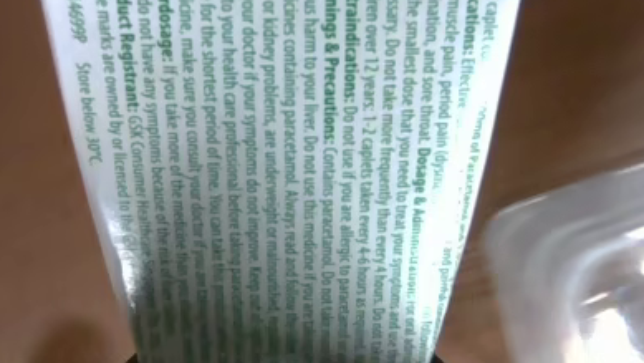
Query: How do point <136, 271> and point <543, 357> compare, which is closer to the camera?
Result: Point <136, 271>.
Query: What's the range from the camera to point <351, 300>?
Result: Around 7.2 centimeters.
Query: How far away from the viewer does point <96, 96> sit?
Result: Around 5.9 centimeters.
